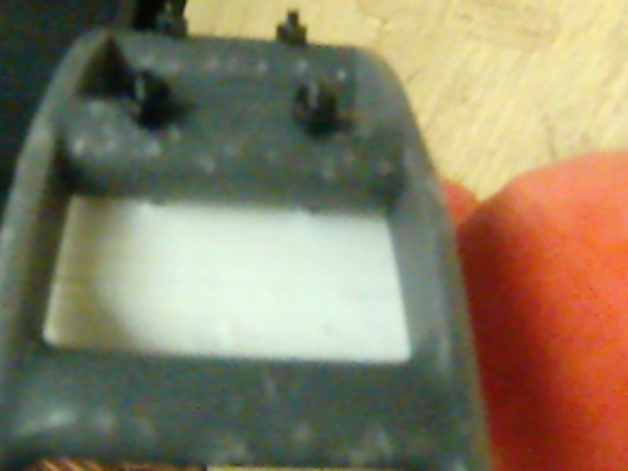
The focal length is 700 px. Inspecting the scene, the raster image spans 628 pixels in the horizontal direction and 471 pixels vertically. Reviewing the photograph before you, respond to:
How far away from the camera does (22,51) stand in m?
0.654

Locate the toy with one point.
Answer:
(617, 372)

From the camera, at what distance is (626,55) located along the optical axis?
11.7cm

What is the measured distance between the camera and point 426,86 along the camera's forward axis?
168mm

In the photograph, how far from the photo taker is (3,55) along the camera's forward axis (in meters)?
0.644

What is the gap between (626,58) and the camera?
11.7 centimetres

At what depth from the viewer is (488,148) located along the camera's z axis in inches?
5.48
